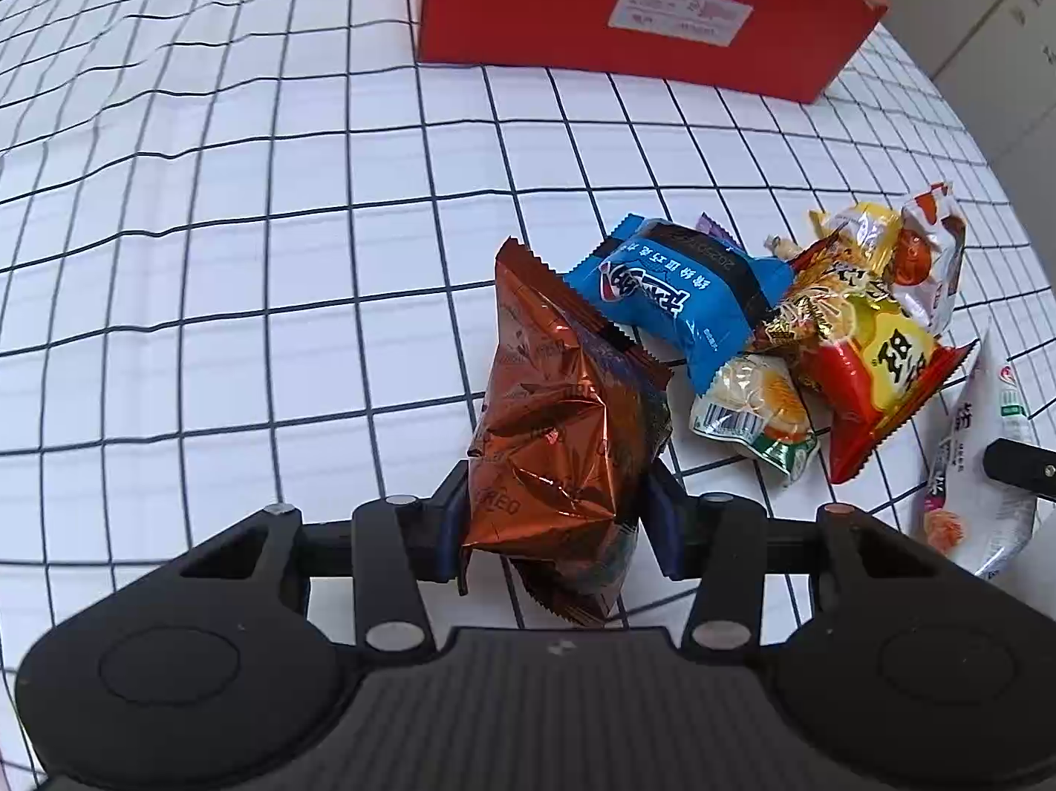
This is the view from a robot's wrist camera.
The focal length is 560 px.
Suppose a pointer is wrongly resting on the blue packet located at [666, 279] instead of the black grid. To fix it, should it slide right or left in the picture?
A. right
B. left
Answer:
B
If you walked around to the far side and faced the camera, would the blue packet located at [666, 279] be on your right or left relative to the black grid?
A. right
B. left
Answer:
B
